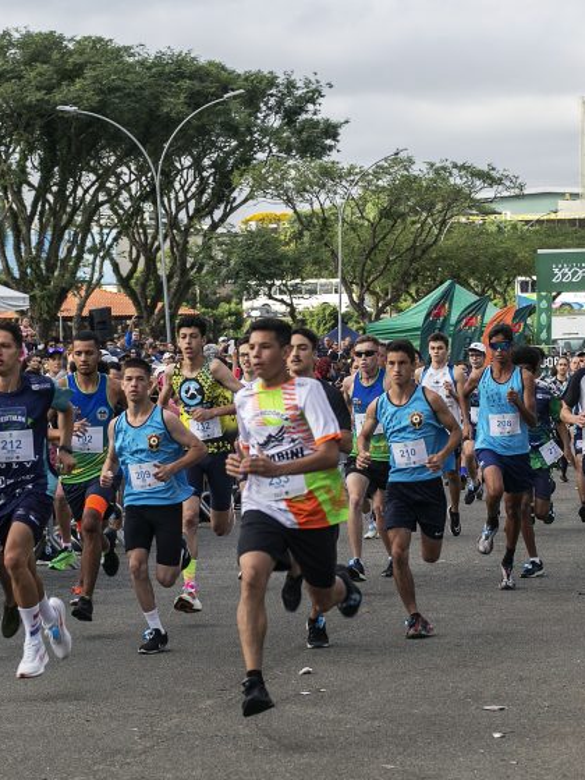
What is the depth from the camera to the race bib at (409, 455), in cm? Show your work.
Opposite edges: (390, 454), (428, 454)
Physical size across the line of sight ≈ 23.8 cm
Apparent size = 428 − 390 = 38 px
Focal length ≈ 1690 px
Distance = focal length × physical size ÷ apparent size = 1690 × 23.8 ÷ 38 = 1058.5 cm
